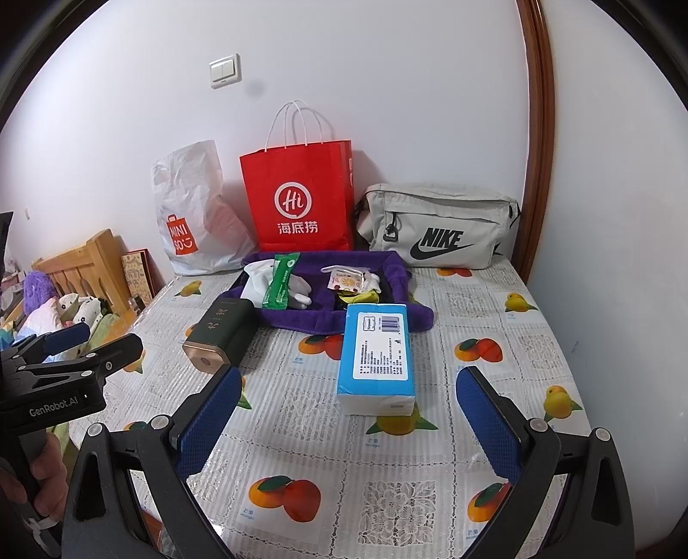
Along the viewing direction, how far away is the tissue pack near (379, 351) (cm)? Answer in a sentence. Its depth is about 32.5 cm.
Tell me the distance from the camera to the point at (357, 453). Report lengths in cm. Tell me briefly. 26.9 cm from the camera.
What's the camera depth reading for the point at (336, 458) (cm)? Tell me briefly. Close to 26.5 cm.
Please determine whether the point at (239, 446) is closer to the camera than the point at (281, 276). Yep
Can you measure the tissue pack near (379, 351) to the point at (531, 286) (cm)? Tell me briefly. About 61.6 cm apart.
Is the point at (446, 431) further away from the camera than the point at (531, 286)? Nope
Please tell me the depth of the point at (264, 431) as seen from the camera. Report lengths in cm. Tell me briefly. Approximately 29.4 cm.
